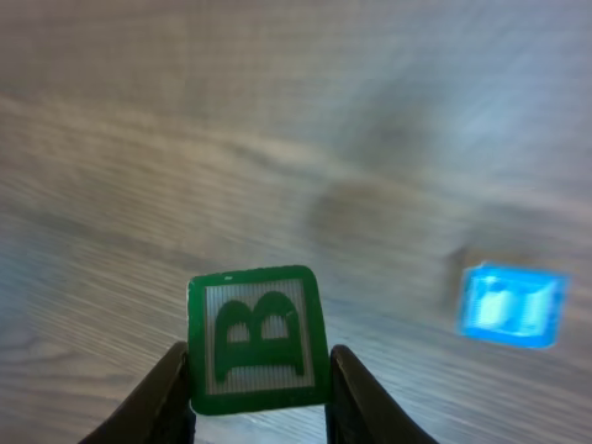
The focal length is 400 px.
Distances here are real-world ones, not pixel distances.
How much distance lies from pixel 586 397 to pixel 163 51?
0.267m

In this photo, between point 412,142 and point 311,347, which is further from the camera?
point 412,142

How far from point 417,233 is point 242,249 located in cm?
9.1

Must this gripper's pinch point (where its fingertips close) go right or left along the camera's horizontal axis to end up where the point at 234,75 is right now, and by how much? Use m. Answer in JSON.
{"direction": "left", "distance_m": 0.023}

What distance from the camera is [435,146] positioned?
7.41 inches

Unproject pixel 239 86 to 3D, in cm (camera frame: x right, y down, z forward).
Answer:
(-2.9, -7.0, 20.4)

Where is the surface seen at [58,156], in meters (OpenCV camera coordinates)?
(-0.149, -0.041, 0.237)

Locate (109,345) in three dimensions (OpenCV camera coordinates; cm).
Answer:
(-12.3, 8.2, 25.3)

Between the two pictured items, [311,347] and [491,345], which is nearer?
[311,347]

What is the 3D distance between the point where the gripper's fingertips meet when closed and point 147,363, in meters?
0.184

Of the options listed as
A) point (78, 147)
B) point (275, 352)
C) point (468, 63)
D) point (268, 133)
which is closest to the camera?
point (275, 352)

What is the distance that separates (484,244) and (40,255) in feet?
0.871

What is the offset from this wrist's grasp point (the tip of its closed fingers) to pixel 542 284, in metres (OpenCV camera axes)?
(0.103, -0.011, 0.067)

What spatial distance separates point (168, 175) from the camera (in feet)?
0.728

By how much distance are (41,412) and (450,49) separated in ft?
1.145

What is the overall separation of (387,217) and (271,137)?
70 millimetres

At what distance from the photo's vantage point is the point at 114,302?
0.806 feet

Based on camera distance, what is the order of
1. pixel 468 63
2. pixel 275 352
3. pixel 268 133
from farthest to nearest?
pixel 268 133 > pixel 468 63 > pixel 275 352

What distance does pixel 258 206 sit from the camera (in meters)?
0.213

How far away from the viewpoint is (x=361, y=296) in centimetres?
20.8

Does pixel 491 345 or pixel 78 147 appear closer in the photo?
pixel 491 345

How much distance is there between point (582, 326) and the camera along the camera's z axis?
18.7 cm

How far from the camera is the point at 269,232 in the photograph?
0.701ft

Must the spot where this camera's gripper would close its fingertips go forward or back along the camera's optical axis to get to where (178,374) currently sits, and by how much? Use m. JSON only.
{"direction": "back", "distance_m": 0.019}

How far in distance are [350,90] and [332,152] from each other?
0.030 meters

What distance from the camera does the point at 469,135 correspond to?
18.5cm

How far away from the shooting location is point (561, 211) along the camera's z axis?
0.595ft
